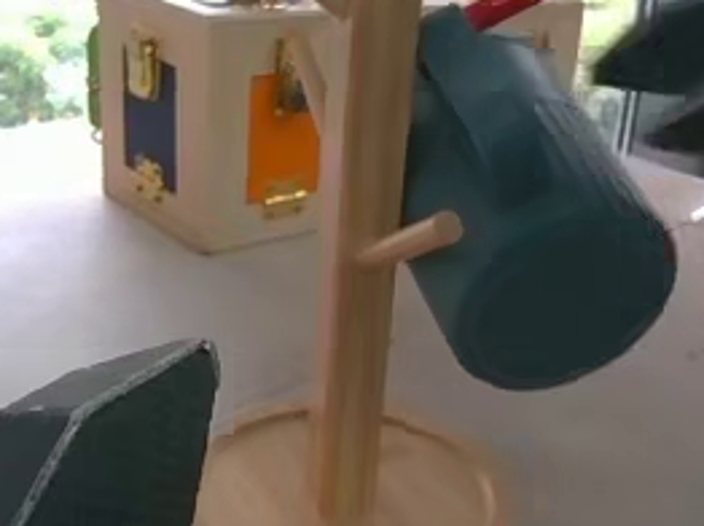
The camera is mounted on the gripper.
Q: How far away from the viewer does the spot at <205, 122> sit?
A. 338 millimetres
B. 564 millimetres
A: B. 564 millimetres
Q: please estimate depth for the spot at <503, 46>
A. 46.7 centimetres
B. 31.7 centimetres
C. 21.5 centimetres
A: B. 31.7 centimetres
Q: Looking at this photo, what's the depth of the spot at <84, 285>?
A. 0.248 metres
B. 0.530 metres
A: B. 0.530 metres
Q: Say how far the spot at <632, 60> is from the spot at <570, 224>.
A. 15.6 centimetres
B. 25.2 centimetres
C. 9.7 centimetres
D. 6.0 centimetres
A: C. 9.7 centimetres
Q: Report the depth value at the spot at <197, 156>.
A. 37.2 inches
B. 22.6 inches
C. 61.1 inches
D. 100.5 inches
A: B. 22.6 inches
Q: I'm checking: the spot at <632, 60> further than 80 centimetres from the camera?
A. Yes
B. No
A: B. No
